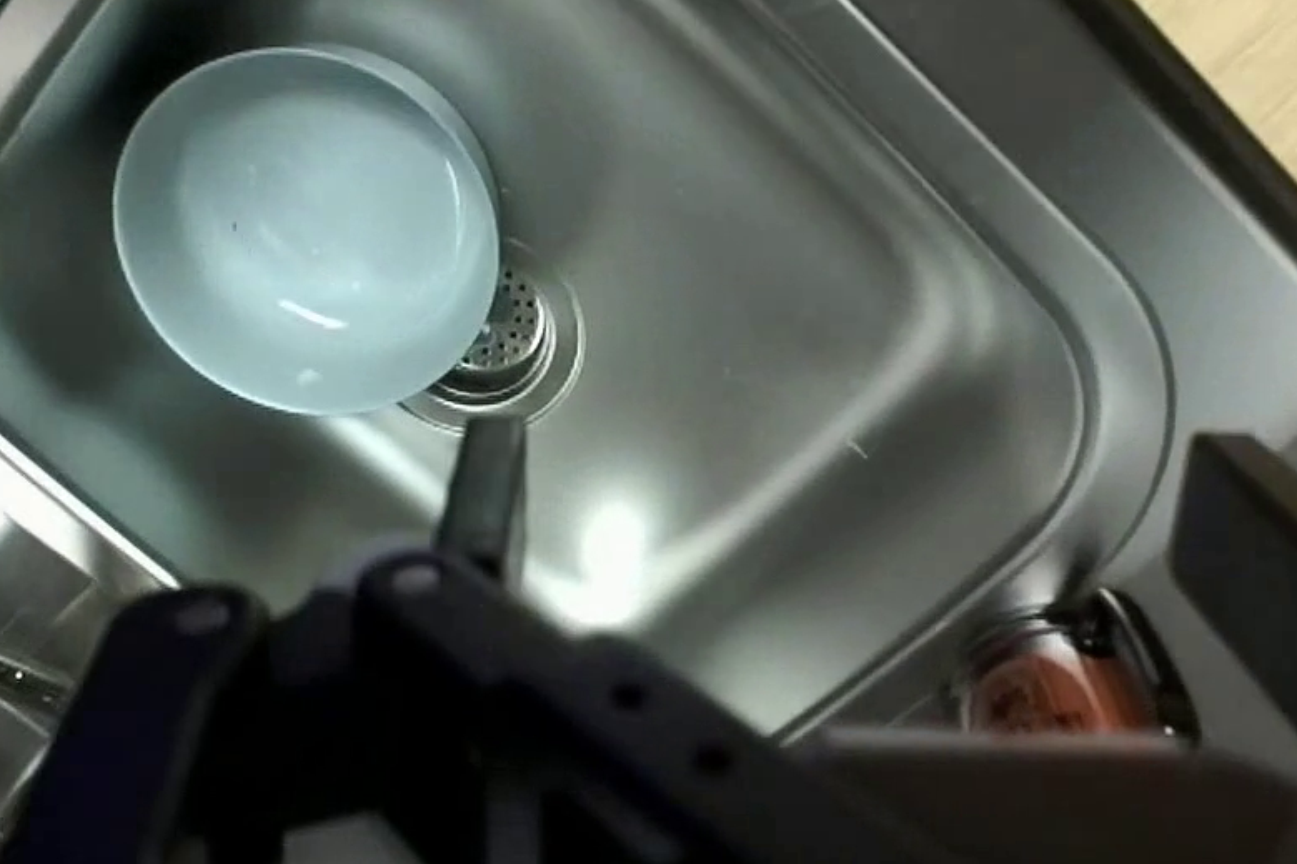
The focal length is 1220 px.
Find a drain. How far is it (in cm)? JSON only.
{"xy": [508, 328], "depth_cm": 64.5}
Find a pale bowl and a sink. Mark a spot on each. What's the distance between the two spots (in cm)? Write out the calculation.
Pale bowl: pixel (307, 233), depth ≈ 62.7 cm
Sink: pixel (723, 252), depth ≈ 61.4 cm
Gap across the image ≈ 21.3 cm
Depth gap = 62.7 − 61.4 = 1.3 cm
Distance = √(gap across the image² + depth gap²) = √(21.3² + 1.3²) = 21.3 cm
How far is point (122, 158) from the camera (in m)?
0.541
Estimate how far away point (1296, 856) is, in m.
0.076
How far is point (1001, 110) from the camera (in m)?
0.431
